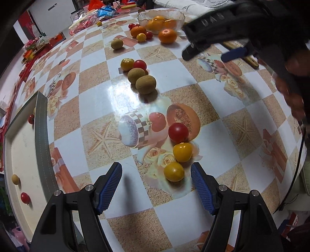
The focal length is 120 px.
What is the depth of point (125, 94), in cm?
16.6
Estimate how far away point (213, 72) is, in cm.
17.7
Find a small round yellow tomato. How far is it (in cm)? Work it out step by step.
Position in the image: (173, 171)
Edge pixels: (165, 178), (182, 166)
Span in the image = √((182 − 165)² + (178 − 166)²) = 21 px
Physical span ≈ 2.1 cm
Depth = focal length × physical span ÷ span in the image = 120 × 2.1 ÷ 21 = 12.0 cm
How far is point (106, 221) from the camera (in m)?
0.111
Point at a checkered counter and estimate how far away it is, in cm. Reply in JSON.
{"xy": [93, 81], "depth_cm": 17.9}
